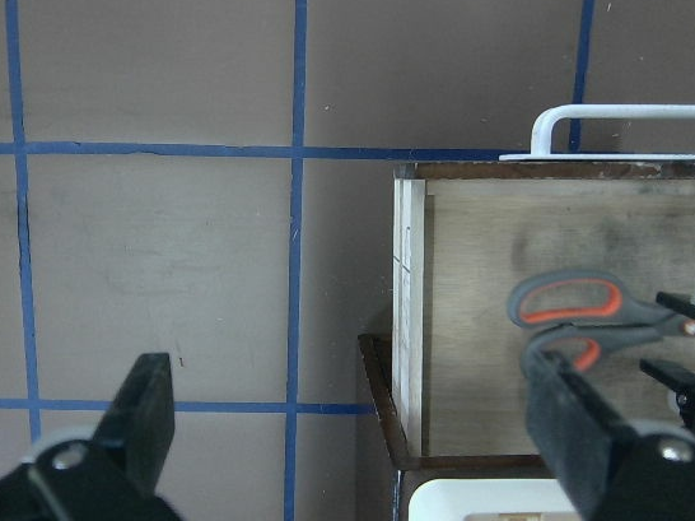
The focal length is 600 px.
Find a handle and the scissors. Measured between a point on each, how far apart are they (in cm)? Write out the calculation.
Handle: at (567, 112), depth ~ 35.8 cm
Scissors: at (617, 322), depth ~ 41.0 cm
Difference in the image plane ~ 14.8 cm
Depth difference = 41.0 - 35.8 = 5.2 cm
Total distance = sqrt(difference in the image plane**2 + depth difference**2) = sqrt(14.8**2 + 5.2**2) = 15.7 cm
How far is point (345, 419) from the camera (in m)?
0.554
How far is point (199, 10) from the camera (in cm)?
49.5
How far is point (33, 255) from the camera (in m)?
0.527
